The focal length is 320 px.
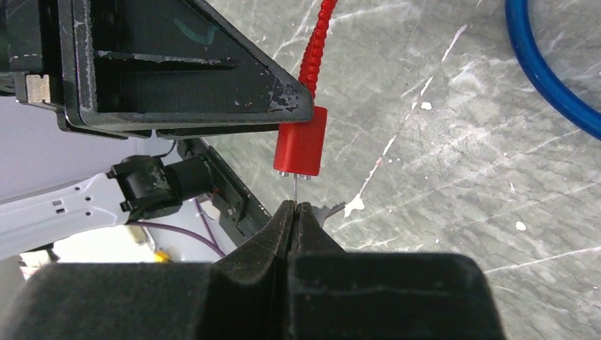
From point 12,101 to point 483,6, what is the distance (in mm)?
702

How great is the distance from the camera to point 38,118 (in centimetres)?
59.8

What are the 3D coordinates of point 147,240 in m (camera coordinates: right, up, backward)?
(-0.440, -0.202, -0.936)

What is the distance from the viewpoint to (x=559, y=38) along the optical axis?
7.26 inches

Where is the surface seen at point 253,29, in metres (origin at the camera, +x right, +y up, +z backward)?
(-0.055, 0.165, -0.376)

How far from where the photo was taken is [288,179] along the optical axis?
40.7 centimetres

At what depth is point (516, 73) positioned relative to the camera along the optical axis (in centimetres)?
20.4

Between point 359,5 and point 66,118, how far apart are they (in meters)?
0.24

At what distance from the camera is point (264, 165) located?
1.433 feet

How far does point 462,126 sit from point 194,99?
0.20 m

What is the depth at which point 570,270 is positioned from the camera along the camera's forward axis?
0.702 feet

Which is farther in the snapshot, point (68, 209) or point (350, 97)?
point (68, 209)

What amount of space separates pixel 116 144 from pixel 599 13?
2.672ft

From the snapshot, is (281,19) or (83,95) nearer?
(83,95)

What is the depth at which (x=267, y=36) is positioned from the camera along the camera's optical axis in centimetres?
36.3

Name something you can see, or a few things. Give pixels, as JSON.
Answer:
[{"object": "key", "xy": [295, 187]}]

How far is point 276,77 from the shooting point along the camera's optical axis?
13.1cm

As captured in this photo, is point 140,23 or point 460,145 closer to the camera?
point 140,23
